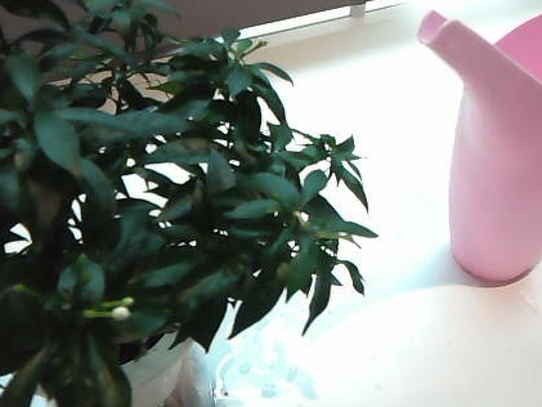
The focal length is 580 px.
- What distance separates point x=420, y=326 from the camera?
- It's roughly 48.7 cm from the lens.
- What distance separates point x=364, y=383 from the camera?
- It's roughly 45.2 cm from the lens.
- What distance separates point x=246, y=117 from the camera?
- It's roughly 22.3 cm from the lens.
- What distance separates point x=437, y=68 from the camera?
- It's roughly 76.2 cm from the lens.
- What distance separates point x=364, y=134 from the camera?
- It's roughly 67.0 cm from the lens.
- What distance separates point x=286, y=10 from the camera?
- It's roughly 81.8 cm from the lens.
